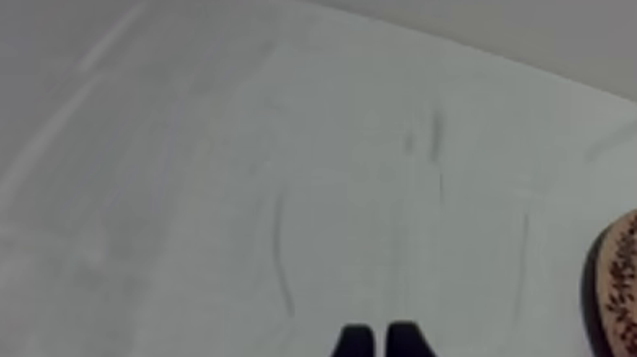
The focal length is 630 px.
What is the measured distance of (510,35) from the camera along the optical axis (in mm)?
656

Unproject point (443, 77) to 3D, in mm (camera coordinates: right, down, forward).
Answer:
(120, -98, 594)

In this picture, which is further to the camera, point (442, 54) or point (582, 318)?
point (442, 54)

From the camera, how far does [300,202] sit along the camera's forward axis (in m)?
0.42

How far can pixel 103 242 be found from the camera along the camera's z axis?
0.36 metres

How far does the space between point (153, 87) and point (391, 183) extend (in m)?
0.20

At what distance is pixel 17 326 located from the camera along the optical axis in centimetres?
30.4

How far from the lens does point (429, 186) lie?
45.6cm

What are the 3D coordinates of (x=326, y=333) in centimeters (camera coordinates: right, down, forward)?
(0.4, 8.5, 34.1)

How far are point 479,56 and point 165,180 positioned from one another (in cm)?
38.6

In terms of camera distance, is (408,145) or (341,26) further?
(341,26)

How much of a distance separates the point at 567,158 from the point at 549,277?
0.540 ft

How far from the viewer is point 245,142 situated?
454mm

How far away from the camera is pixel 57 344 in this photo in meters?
0.30

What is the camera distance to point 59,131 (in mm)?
425

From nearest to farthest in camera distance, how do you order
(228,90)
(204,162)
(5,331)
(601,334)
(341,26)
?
(5,331), (601,334), (204,162), (228,90), (341,26)

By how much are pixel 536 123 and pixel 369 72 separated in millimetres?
165

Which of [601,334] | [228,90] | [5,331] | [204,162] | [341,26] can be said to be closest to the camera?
[5,331]

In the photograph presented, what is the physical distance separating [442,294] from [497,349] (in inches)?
1.97

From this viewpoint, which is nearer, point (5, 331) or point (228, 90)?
point (5, 331)

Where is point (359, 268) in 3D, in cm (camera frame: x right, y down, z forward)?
(2.5, 5.5, 38.3)

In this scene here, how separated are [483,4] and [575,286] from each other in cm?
35.5

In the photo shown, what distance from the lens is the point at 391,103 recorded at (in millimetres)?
534
